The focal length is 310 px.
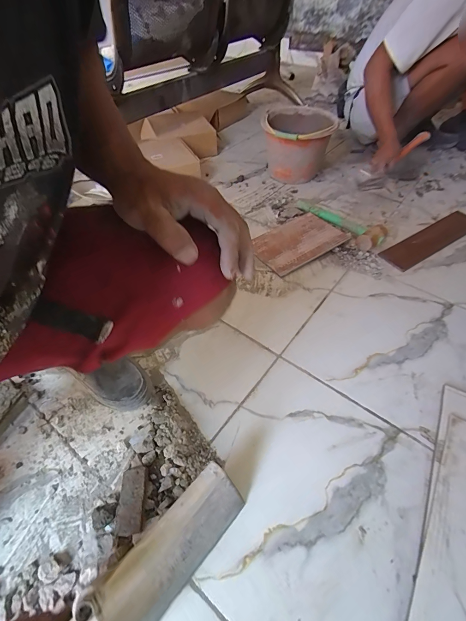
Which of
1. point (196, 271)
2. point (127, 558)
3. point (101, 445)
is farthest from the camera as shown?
point (101, 445)

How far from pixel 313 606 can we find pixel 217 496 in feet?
0.64

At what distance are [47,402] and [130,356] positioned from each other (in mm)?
185

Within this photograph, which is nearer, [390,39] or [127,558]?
[127,558]

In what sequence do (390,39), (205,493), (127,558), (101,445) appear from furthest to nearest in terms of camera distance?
(390,39) → (101,445) → (205,493) → (127,558)

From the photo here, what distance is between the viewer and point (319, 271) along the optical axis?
914 millimetres

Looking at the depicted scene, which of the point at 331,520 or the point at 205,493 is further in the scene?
the point at 331,520

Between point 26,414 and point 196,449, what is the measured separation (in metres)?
0.36

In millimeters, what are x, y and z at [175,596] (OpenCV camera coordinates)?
(-82, 404, 431)

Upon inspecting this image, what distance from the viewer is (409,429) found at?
57.9 cm

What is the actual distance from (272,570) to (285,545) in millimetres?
37

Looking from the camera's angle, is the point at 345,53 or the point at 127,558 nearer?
the point at 127,558

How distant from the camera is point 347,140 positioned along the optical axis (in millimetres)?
1576

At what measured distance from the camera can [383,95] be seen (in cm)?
109.7

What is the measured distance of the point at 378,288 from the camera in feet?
2.70

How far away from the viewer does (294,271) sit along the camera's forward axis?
89.1cm

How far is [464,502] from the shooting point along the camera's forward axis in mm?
476

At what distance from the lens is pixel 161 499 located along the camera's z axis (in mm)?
496

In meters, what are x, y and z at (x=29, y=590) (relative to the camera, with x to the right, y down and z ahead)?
(-0.293, 0.404, 0.441)

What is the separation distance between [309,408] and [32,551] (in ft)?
1.69

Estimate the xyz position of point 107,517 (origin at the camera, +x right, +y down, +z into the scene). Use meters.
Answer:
(-0.200, 0.331, 0.488)

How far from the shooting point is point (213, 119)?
1.59m

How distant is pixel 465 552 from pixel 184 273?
55.1cm
